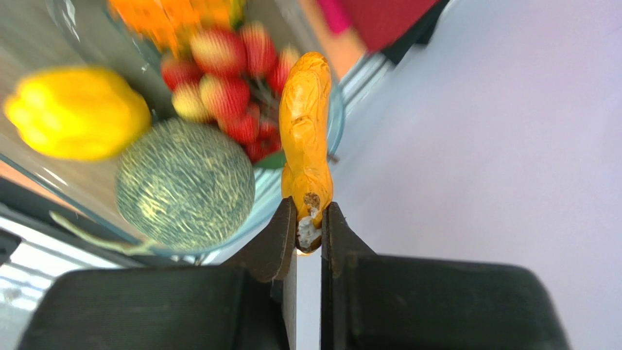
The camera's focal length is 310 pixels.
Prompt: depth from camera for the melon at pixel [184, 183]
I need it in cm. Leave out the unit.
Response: 23.8

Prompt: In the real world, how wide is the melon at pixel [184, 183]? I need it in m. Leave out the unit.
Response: 0.112

